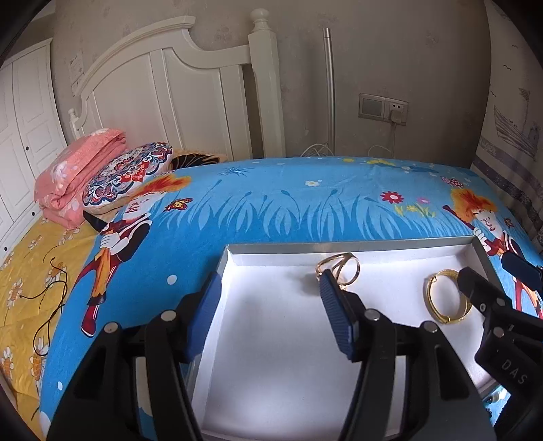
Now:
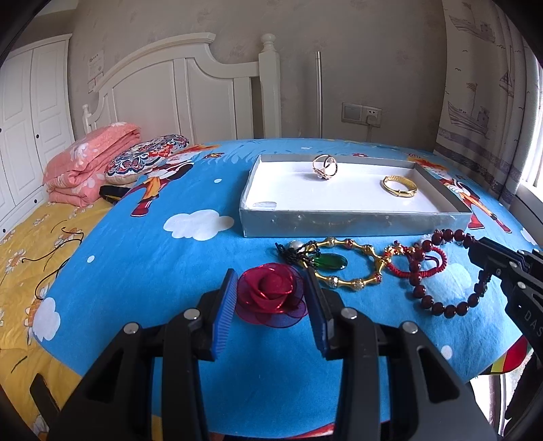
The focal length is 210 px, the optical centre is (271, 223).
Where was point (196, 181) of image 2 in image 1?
[146, 274]
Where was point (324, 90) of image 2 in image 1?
[336, 78]
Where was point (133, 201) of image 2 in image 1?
[84, 296]
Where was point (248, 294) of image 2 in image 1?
moved
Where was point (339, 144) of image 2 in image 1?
[360, 169]
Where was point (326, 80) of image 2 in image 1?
[338, 65]
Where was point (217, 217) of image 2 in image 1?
hidden
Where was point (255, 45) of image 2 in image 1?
[245, 24]
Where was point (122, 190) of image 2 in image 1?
[98, 222]
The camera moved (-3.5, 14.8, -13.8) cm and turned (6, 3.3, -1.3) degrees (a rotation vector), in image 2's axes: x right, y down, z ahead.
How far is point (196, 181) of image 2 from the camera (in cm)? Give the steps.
Match in image 1: (146, 274)
Lens distortion: too large to triangulate
Estimated depth ≈ 33.4 cm
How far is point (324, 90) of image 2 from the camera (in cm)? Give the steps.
Match in image 1: (336, 78)
Lens distortion: too large to triangulate
Estimated depth ≈ 72.4 cm
